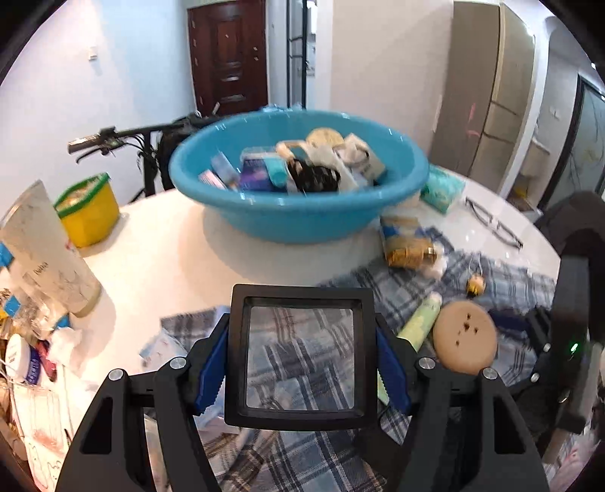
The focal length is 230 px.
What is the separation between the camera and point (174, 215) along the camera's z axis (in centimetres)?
32.4

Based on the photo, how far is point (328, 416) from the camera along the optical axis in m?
0.085

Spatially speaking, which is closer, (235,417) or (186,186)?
(235,417)

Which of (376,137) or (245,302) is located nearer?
(245,302)

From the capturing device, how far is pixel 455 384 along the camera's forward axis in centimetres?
6.4

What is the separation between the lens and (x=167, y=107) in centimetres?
162.3

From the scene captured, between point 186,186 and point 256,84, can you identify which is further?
point 256,84

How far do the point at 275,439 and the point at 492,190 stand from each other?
2257 millimetres

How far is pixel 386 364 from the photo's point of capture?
8.6cm

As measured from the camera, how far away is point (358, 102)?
4.086ft

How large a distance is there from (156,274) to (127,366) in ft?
0.391

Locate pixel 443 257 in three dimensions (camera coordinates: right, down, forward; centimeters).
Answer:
(17.1, 0.3, 24.5)

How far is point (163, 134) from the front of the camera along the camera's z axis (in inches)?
20.33

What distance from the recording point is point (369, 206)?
17.9 cm

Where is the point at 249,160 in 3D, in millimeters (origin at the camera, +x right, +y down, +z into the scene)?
(-66, -121, 273)

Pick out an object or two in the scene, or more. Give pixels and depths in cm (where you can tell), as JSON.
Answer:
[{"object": "blue basin", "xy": [299, 223], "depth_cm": 21.9}, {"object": "paper cup", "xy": [49, 254]}, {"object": "clear pane", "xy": [301, 358]}, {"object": "yellow tub", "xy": [89, 212]}, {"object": "plaid shirt", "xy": [503, 280]}]

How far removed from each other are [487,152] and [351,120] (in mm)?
1531

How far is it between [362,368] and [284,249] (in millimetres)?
197
